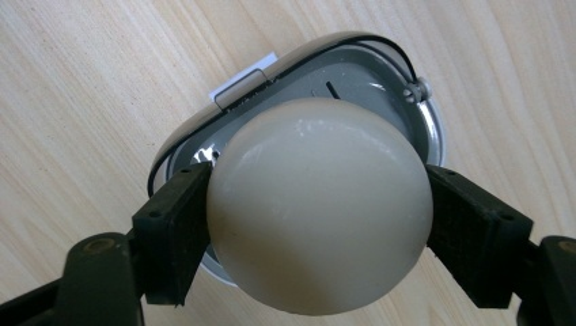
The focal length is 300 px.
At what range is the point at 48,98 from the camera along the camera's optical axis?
165 mm

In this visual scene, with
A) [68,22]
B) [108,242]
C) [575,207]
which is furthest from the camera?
[575,207]

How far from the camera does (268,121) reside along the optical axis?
0.08 m

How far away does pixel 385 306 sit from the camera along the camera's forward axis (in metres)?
0.21

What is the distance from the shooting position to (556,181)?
0.621 feet

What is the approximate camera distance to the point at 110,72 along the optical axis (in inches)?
6.40

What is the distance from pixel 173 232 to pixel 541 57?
214 millimetres

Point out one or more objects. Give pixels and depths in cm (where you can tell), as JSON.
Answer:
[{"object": "grey oval dish", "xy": [379, 87]}, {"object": "cream egg", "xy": [319, 204], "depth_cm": 7.7}]

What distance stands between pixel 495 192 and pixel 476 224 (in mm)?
148

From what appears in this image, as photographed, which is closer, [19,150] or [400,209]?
[400,209]

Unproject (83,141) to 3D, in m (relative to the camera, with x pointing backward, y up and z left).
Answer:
(-0.172, 0.012, 0.119)

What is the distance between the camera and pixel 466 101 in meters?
0.17

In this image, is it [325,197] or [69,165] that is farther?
[69,165]

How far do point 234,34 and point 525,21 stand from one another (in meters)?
0.16

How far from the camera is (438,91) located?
17.2 cm

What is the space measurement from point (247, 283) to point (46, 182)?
0.16 metres

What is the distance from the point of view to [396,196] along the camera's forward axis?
0.08 meters

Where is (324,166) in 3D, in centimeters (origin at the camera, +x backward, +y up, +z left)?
(-7.5, -0.1, -0.9)
